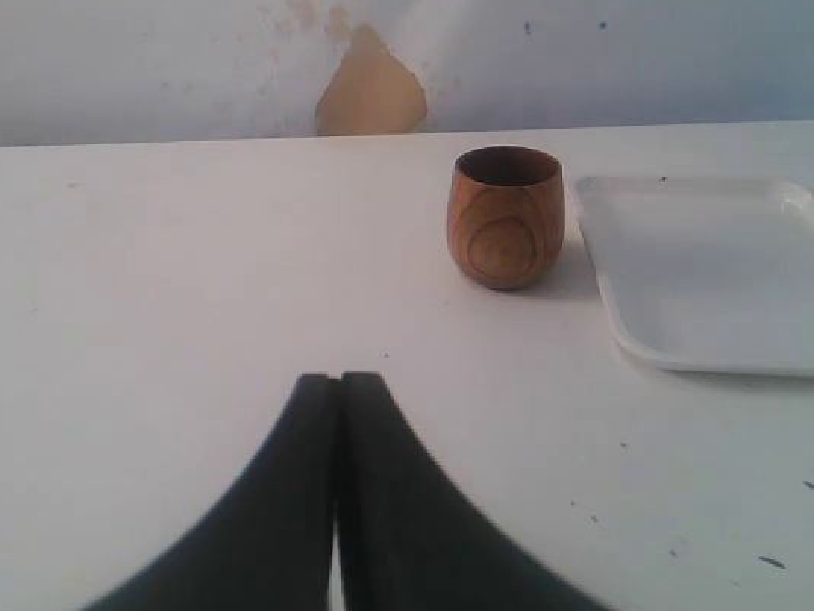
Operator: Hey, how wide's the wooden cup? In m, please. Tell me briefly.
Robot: Around 0.061 metres across.
